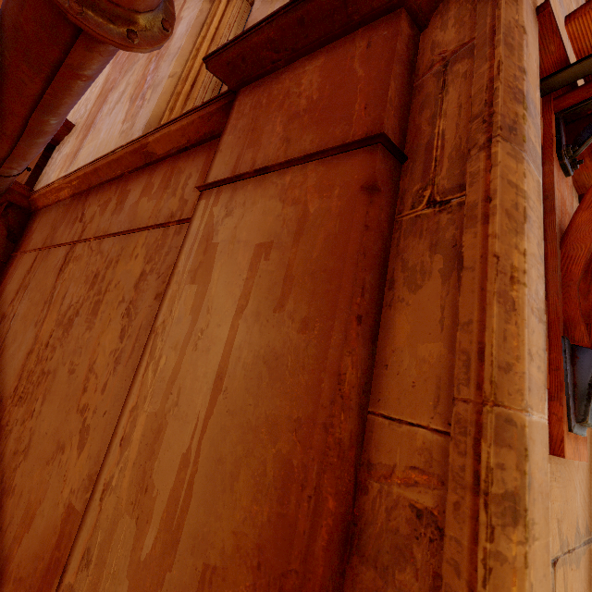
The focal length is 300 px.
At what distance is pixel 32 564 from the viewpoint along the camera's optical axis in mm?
1583

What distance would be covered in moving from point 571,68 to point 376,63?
2.63 ft

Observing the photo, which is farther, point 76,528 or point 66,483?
point 66,483

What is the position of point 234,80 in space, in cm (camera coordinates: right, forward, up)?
(-37, 180, 131)

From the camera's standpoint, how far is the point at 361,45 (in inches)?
52.2

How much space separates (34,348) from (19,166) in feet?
6.80

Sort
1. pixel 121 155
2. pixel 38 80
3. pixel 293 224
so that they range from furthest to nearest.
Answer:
1. pixel 121 155
2. pixel 38 80
3. pixel 293 224

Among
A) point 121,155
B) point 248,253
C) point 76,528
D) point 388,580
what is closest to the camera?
point 388,580

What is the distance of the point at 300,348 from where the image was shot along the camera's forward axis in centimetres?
93

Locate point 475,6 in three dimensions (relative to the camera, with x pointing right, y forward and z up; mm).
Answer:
(683, 1124, 1101)

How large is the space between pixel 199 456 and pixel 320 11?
6.60 feet

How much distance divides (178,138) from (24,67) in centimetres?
96

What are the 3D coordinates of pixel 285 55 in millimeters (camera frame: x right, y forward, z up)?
(-57, 1586, 1291)

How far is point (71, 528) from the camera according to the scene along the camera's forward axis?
1.52 meters

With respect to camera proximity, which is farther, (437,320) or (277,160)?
(277,160)

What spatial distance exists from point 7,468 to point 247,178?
8.65 ft

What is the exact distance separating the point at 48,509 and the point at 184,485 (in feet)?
4.56

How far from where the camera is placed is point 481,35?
102 centimetres

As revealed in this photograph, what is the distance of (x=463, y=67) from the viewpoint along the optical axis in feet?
3.48

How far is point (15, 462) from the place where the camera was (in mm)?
2072

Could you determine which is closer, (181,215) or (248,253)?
(248,253)

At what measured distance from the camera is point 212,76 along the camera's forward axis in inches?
150

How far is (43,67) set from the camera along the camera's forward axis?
72.9 inches
